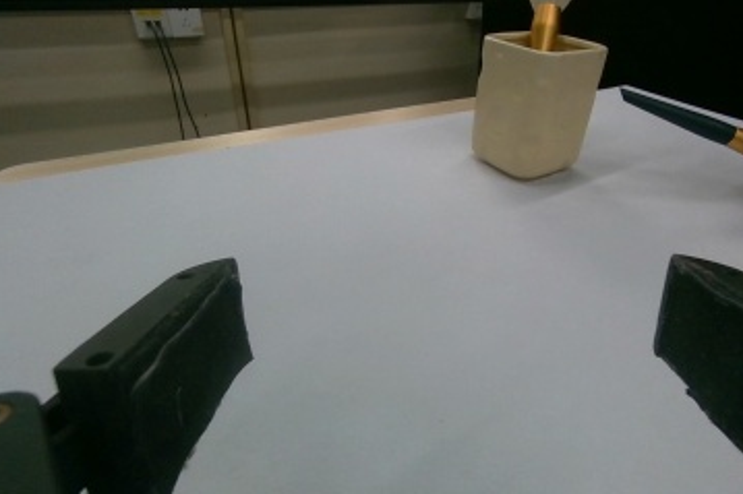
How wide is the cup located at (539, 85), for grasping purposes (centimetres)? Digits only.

9.6

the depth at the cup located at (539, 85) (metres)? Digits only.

0.343

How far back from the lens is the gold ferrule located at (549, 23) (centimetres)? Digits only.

38.0

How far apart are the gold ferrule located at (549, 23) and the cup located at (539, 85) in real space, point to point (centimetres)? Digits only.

7.9

